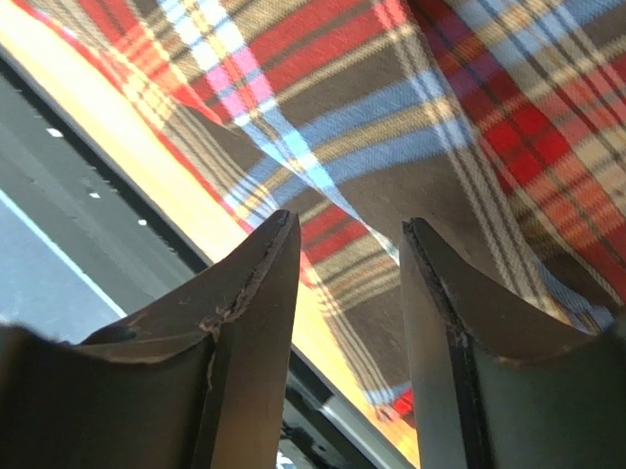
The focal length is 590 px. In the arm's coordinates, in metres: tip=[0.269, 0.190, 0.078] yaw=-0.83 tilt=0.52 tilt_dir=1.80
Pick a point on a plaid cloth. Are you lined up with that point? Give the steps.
Plaid cloth: pixel (562, 40)
Spot straight below the gripper: (388, 167)
Error right in the image ≈ 0.037 m
Error up in the image ≈ 0.039 m
Image right, in the arm's axes = (cos(yaw), sin(yaw)) = (cos(-0.83), sin(-0.83)) = (0.675, -0.738)
Image up, in the arm's axes = (-sin(yaw), cos(yaw)) = (0.738, 0.675)
Move = error right × image right + error up × image up = 0.037 × (0.675, -0.738) + 0.039 × (0.738, 0.675) = (0.054, -0.001) m
Goal = tip + move = (0.269, 0.190) + (0.054, -0.001) = (0.323, 0.189) m
Distance to move = √(0.054² + (-0.001)²) = 0.054 m
Lined up (within 0.02 m)? 0.054 ≥ 0.02, so no
